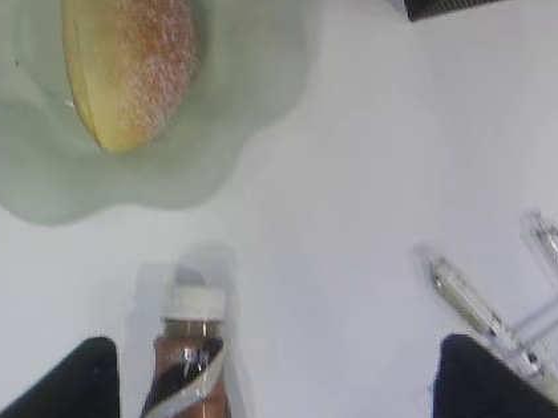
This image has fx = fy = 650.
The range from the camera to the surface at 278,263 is 366 millimeters.
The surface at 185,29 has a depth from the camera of 317 millimeters.
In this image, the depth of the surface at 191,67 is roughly 331 millimeters.
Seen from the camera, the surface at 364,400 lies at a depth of 370 millimeters.
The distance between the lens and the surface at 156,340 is 327 millimeters.
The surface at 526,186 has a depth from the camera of 388 millimeters.
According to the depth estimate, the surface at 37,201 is 347 millimeters from the camera.
